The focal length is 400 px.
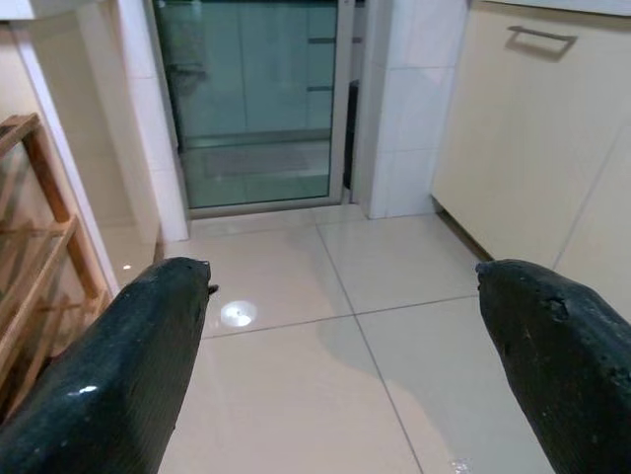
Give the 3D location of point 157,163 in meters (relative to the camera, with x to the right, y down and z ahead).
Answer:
(-0.452, -0.193, 1.139)

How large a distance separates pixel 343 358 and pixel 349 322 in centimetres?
11.4

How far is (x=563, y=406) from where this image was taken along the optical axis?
6.9 cm

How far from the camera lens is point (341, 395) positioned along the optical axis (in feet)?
2.914

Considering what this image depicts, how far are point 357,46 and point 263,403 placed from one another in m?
1.050

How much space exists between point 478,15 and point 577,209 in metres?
0.591

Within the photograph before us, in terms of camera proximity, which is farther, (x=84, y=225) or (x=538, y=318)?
(x=84, y=225)

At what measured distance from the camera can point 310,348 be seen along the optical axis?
984 millimetres

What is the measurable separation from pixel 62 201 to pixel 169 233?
0.571m

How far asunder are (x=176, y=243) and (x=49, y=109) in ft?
2.376

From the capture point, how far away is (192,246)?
51.38 inches

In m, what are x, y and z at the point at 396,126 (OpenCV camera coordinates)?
(0.254, -0.327, 1.258)

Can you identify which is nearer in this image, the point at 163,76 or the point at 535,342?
the point at 535,342

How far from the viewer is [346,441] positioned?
0.809 metres

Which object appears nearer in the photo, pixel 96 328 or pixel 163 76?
pixel 96 328

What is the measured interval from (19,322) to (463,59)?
121.2cm

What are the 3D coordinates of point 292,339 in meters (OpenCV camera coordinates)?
(-0.059, 0.271, 1.006)

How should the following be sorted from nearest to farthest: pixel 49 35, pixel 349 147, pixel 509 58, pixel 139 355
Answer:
pixel 139 355
pixel 49 35
pixel 509 58
pixel 349 147

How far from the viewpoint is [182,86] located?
1230 millimetres

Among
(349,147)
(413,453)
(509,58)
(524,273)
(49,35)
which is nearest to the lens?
(524,273)

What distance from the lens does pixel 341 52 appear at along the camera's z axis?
4.078 ft

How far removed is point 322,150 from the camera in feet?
4.633

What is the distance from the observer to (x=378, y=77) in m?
1.218
